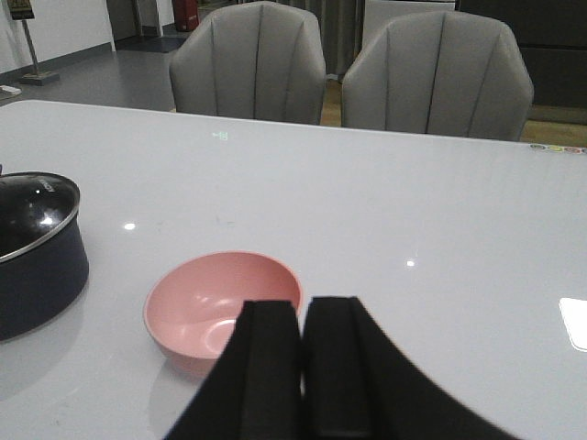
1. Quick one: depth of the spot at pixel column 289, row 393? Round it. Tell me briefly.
I'd estimate 8 cm.
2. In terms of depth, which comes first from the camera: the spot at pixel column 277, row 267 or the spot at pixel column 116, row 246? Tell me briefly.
Looks like the spot at pixel column 277, row 267.
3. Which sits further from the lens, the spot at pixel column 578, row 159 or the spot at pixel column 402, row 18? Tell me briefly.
The spot at pixel column 402, row 18, I'd say.
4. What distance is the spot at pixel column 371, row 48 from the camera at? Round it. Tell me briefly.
I'd say 122 cm.
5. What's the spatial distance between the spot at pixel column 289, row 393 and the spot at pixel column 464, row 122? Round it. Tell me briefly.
Looks like 127 cm.
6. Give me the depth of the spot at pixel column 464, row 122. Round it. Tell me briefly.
Its depth is about 123 cm.
